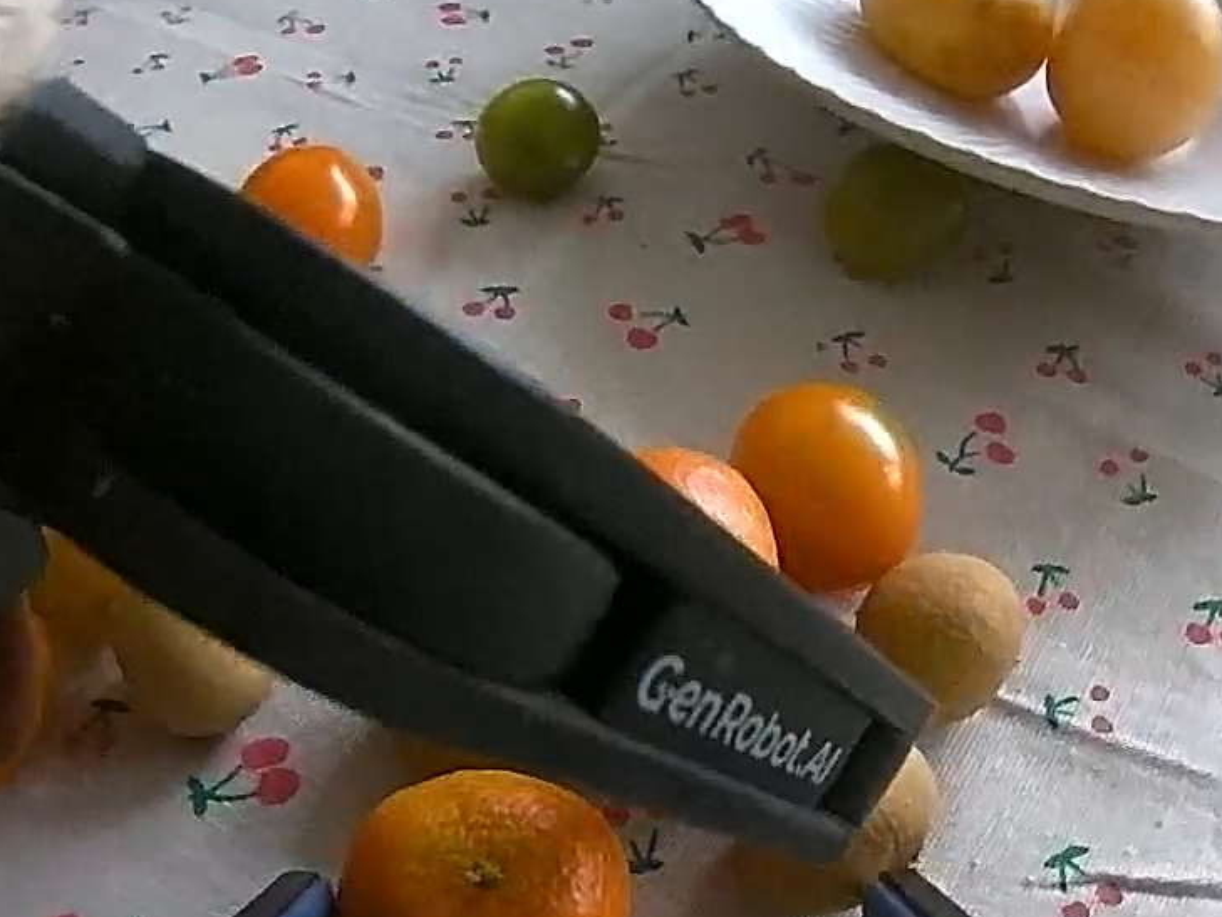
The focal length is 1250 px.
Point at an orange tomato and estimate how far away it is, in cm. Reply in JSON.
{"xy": [828, 461], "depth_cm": 18.7}
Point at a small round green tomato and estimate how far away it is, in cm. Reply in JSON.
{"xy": [540, 136], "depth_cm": 25.7}
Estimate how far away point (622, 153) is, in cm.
28.1
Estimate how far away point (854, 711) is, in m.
0.094
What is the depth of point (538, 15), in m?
0.323
